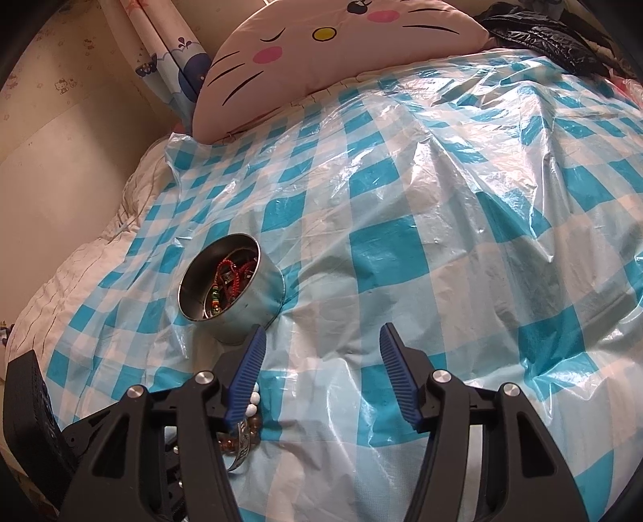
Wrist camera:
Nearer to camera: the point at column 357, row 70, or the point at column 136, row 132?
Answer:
The point at column 357, row 70
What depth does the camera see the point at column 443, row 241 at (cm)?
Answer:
16.1 cm
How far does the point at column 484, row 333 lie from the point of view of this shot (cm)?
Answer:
11.9 cm
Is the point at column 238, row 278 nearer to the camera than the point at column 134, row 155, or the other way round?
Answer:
The point at column 238, row 278
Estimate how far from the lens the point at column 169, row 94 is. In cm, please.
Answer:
62.6 cm
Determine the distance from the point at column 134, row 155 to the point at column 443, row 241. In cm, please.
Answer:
120.6 cm
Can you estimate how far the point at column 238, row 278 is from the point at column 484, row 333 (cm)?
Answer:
20.3 cm
